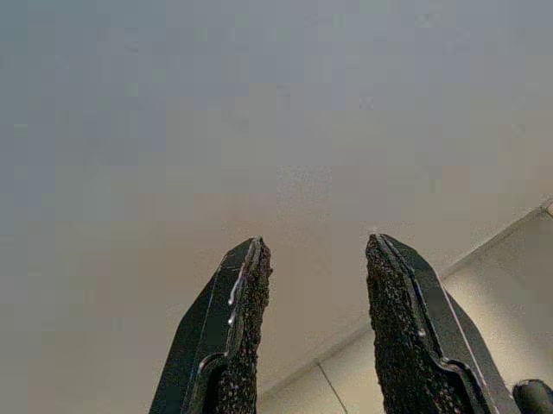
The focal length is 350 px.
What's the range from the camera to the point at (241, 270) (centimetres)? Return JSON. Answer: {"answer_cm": 8.6}
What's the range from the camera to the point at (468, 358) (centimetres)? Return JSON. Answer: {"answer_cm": 6.4}
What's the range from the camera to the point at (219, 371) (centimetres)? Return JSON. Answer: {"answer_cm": 6.6}
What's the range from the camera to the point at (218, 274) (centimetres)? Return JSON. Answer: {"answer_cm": 8.6}
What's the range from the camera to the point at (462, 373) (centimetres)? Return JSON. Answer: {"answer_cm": 6.2}
